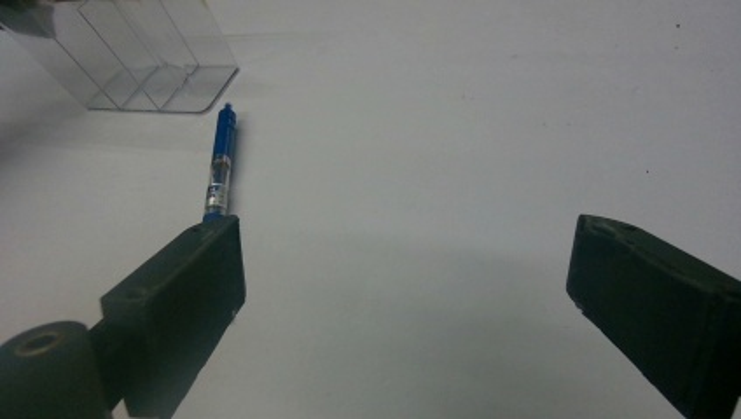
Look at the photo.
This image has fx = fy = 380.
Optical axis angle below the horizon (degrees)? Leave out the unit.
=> 52
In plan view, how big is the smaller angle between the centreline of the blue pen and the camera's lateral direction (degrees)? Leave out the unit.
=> 83
